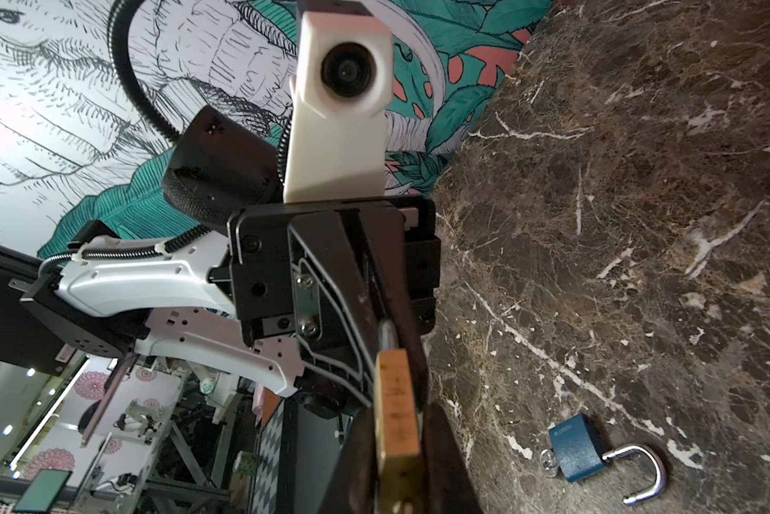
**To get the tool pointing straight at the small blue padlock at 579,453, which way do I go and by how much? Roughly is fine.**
Go 0.15 m right and 0.19 m down.

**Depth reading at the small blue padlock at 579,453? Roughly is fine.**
Around 0.28 m.

